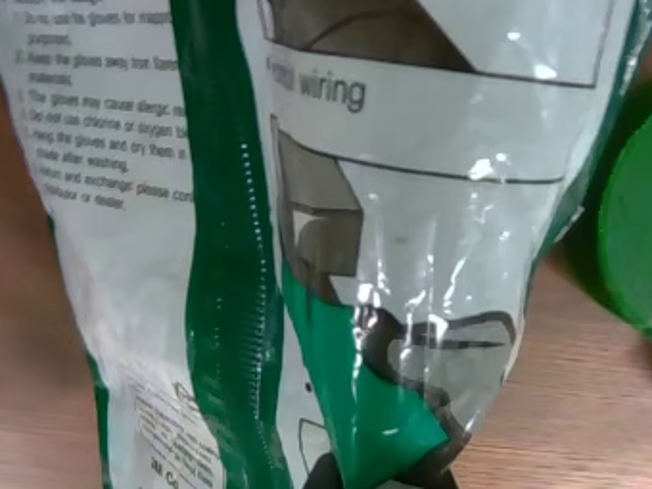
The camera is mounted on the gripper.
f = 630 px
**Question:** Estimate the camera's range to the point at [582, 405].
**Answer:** The point at [582, 405] sits about 231 mm away.

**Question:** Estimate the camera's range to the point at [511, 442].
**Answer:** The point at [511, 442] sits about 235 mm away.

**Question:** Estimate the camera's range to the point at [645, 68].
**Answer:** The point at [645, 68] sits about 207 mm away.

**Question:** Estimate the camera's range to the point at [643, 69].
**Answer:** The point at [643, 69] sits about 207 mm away.

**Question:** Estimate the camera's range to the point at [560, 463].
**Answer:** The point at [560, 463] sits about 236 mm away.

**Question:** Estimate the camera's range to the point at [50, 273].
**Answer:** The point at [50, 273] sits about 226 mm away.

